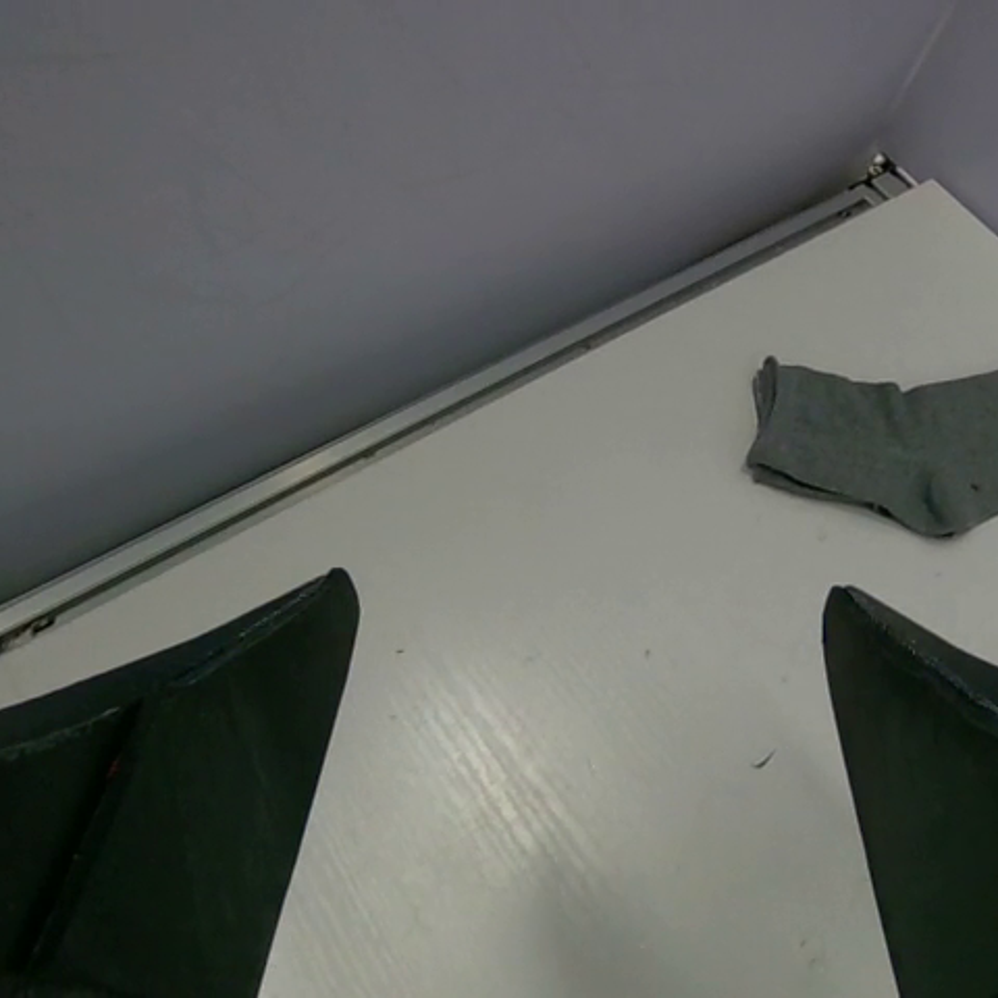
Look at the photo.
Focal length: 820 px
Ignoring sideways offset, the sock is ahead of the fingertips along the gripper's axis by 0.226 metres.
Lining my fingers up with the sock takes a sideways move of 0.182 metres to the right.
